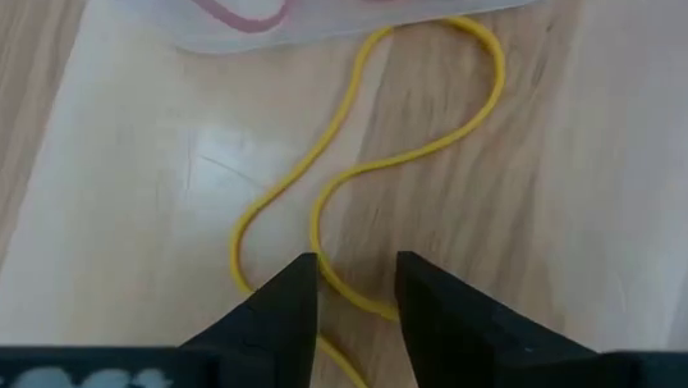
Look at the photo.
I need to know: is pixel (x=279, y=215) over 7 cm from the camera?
Yep.

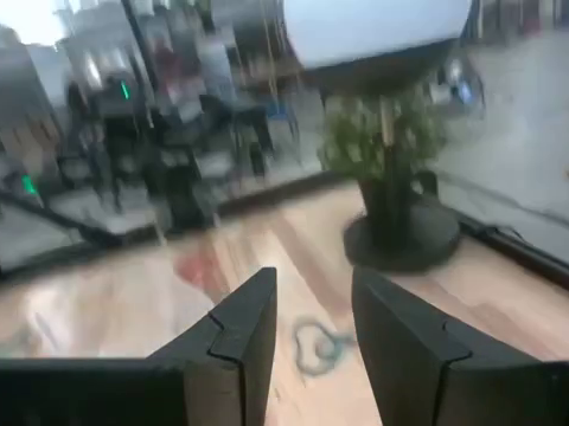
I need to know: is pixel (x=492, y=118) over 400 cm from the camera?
Nope.

